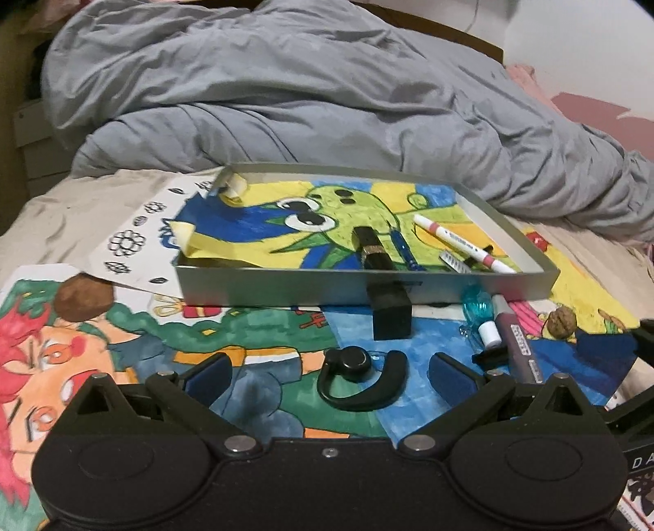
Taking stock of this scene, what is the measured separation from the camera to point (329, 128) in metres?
0.396

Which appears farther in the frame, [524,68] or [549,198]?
[524,68]

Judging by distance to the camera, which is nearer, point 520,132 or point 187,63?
point 187,63

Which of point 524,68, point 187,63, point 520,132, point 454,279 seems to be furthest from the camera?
point 524,68

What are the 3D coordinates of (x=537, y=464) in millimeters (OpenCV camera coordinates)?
(42, 38, 43)

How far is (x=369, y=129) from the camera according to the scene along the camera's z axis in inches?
15.99

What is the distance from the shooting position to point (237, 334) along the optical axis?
0.195m

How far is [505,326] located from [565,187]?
399 mm

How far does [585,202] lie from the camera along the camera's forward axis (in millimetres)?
423

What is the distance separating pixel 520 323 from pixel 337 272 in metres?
0.156

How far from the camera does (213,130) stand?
399mm

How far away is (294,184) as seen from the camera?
402 millimetres

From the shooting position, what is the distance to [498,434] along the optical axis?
5.6cm

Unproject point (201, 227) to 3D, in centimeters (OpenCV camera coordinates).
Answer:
(-10.8, -4.5, 23.7)

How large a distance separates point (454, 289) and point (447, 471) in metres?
0.198

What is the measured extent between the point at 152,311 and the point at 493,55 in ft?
5.186

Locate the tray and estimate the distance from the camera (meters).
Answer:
(286, 288), 0.209 meters

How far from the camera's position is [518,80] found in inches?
27.03
